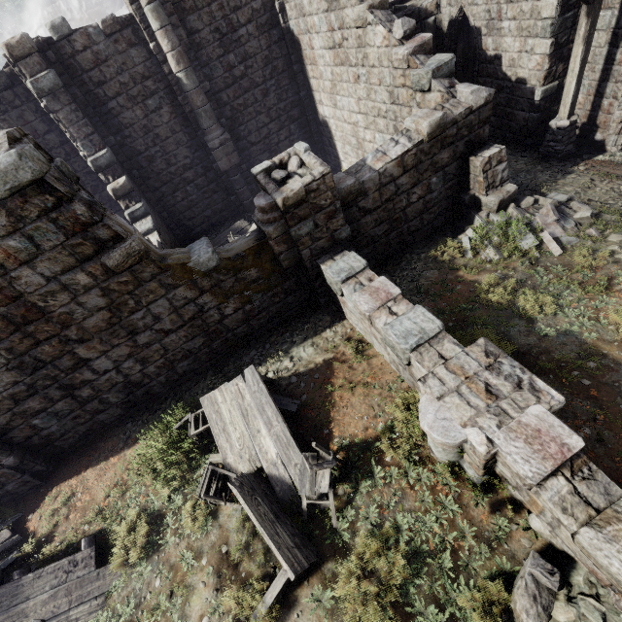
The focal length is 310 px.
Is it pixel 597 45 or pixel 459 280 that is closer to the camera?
pixel 459 280

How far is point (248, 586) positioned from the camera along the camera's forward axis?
191 inches

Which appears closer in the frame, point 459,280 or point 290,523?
point 290,523

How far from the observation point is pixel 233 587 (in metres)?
4.86

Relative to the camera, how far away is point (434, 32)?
41.4 feet

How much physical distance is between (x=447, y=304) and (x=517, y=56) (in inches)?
368

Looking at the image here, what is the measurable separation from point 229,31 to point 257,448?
48.4ft

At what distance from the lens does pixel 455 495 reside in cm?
475

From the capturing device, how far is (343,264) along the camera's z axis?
6.94 meters

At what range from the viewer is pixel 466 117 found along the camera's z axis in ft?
24.7

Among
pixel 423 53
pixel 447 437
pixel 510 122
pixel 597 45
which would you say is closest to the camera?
pixel 447 437

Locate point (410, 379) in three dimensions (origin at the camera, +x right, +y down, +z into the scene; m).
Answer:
(1.90, 1.31, 5.95)

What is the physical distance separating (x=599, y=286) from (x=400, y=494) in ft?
18.6

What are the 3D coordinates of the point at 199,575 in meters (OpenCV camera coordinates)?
(-1.86, 4.42, 5.19)

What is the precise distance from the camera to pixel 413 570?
169 inches

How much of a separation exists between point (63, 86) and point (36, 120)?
6.10ft

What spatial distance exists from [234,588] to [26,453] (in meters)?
6.28

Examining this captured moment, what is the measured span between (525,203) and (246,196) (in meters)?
11.5

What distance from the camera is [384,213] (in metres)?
8.19

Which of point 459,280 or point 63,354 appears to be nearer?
point 63,354

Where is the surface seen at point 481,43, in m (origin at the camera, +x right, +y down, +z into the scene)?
(6.16, -9.67, 11.23)

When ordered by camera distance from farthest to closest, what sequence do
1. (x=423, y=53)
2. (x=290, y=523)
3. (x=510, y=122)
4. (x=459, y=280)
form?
1. (x=510, y=122)
2. (x=423, y=53)
3. (x=459, y=280)
4. (x=290, y=523)

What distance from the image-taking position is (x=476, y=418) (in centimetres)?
414
